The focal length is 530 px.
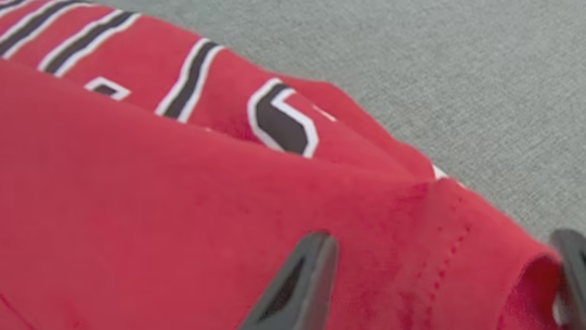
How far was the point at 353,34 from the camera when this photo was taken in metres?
0.247

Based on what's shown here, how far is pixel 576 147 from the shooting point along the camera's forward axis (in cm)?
21.1

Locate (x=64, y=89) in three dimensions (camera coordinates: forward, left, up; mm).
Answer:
(141, 52, 18)

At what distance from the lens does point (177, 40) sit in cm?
15.4

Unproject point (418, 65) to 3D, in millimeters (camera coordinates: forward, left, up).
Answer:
(236, -56, 45)

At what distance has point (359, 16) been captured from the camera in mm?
259

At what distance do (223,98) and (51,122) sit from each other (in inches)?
1.53

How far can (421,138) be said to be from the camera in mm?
203

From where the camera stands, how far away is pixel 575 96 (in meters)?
0.236

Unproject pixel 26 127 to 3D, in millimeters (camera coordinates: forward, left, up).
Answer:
(142, 61, 9)

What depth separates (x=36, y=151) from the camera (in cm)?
14.1

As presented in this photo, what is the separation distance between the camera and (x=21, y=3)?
0.168 m

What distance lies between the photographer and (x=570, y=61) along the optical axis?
0.849 ft
